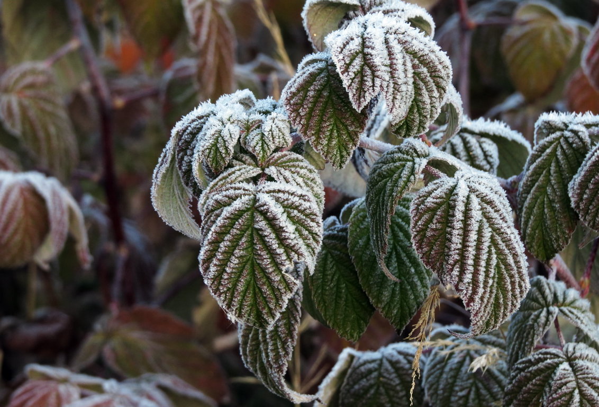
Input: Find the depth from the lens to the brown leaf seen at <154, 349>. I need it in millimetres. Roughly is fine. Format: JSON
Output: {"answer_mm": 523}
